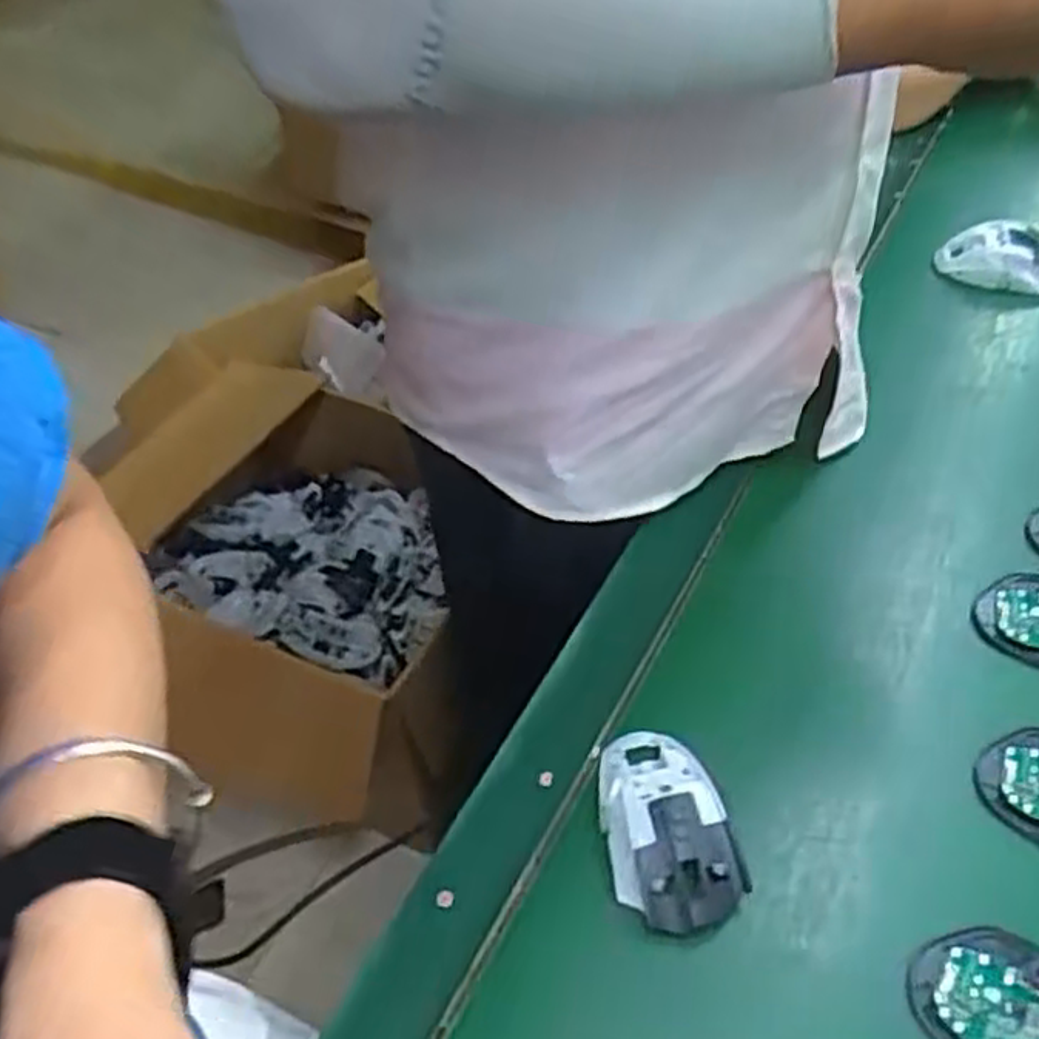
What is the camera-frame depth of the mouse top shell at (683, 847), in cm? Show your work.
Edges: (630, 732), (696, 935)
Physical size across the line of sight ≈ 11.8 cm
Apparent size = √((696 − 630)² + (935 − 732)²) = 213 px
Focal length ≈ 990 px
Distance = focal length × physical size / apparent size = 990 × 11.8 / 213 = 54.8 cm
